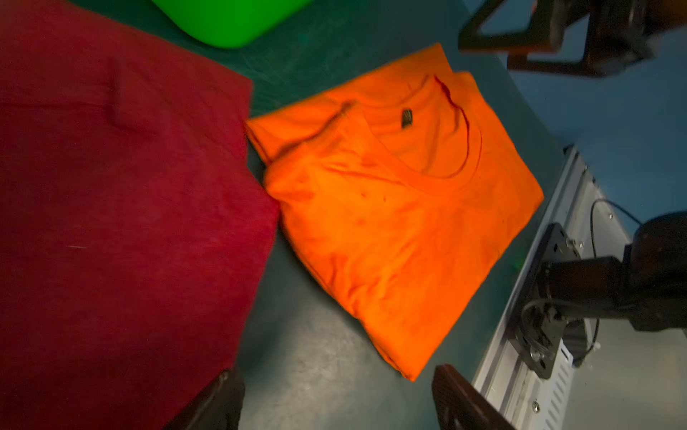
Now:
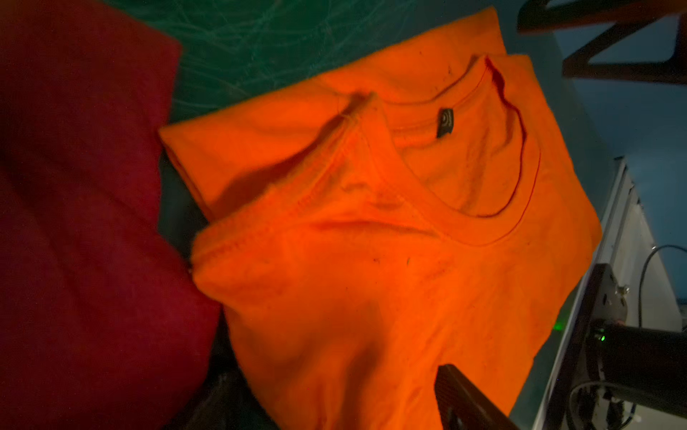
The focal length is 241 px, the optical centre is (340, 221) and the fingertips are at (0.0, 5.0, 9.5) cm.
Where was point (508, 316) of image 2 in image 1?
[465, 243]
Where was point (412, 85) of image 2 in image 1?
[382, 96]
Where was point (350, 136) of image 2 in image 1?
[343, 123]
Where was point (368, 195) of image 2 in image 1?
[356, 158]
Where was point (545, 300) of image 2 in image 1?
[493, 237]
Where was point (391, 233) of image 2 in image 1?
[372, 180]
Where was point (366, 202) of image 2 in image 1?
[355, 162]
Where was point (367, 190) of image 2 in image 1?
[355, 155]
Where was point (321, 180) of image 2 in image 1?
[328, 145]
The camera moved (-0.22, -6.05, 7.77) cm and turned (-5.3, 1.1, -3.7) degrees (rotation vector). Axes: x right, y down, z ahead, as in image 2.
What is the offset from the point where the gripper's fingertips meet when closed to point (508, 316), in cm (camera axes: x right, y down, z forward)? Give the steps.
Same point in image 1: (465, 243)
Lens distortion: small
Without the rotation = (465, 243) rotated by (5.3, -1.1, 3.7) degrees = (458, 228)
Disparity in y = 228 - 316 = -88 px
Pixels from centre = 228 - 221 = 7 px
Depth = (focal length * move down - pixels from centre * move ahead) / disparity = (241 * (-6.05) - 7 * 7.77) / (-88) = (-1458.05 - 54.39) / (-88) = -1512.44 / (-88) = 17.2 cm
Right of the camera: about 12.1 cm
Down from the camera: about 6.3 cm
From the fingertips = (right, down, depth) - fingertips = (12.1, 6.3, 17.2) - (0.0, 5.0, 9.5) = (12.1, 1.3, 7.7) cm
Between the fingers? no
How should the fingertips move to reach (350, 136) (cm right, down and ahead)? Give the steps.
Same point in image 1: (343, 123)
Lens distortion: small, but non-square pixels can throw off triangulation
Estimated depth: about 10.8 cm
Right of the camera: about 0.5 cm
Down from the camera: about -3.6 cm
From the fingertips = (right, down, depth) - fingertips = (0.5, -3.6, 10.8) - (0.0, 5.0, 9.5) = (0.5, -8.6, 1.3) cm
Between the fingers? no
